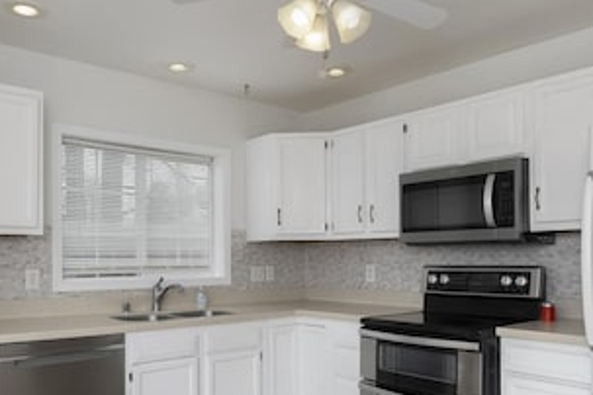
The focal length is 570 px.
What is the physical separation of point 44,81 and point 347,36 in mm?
2270

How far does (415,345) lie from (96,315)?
6.42 feet

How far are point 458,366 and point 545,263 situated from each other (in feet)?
2.89

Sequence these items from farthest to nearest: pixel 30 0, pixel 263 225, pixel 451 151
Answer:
pixel 263 225 → pixel 451 151 → pixel 30 0

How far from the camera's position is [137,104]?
3953 mm

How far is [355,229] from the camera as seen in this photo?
3.96 meters

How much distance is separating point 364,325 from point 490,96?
1.48m

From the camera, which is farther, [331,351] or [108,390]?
[331,351]

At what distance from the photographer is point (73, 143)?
12.0ft

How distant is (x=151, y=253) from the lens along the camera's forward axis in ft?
13.0

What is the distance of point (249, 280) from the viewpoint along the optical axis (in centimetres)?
441

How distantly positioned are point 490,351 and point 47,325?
7.42ft

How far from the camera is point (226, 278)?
4.28 meters

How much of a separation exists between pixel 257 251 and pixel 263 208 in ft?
1.32

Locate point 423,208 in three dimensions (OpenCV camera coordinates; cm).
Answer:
(77, 8, 346)

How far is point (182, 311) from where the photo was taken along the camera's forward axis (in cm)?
387

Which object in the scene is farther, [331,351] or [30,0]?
[331,351]

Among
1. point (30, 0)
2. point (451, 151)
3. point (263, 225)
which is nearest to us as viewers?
point (30, 0)

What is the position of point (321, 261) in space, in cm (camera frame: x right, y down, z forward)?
(21, 54, 467)

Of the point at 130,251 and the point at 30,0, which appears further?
the point at 130,251

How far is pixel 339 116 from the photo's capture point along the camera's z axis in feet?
15.6

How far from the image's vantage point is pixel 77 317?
3.37 m

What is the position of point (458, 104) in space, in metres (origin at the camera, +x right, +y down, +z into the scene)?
(0.96, -0.53, 3.44)
